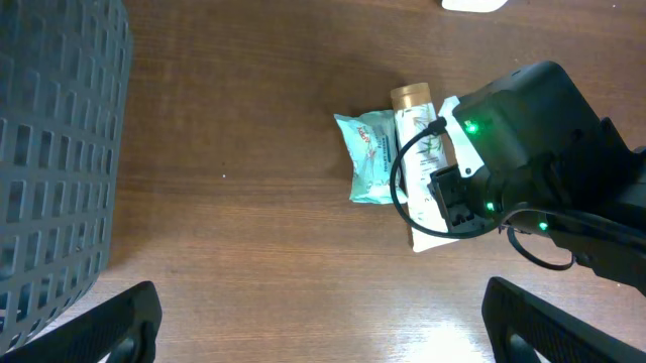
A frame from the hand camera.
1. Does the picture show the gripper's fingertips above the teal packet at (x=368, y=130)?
No.
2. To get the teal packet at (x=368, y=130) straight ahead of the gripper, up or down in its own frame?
Go down.
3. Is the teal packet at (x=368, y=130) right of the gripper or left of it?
I'd say right.
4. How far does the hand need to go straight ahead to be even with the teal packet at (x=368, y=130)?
Something like 12.4 inches.
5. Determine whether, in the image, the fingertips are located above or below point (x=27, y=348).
In the image, the fingertips are above point (x=27, y=348).
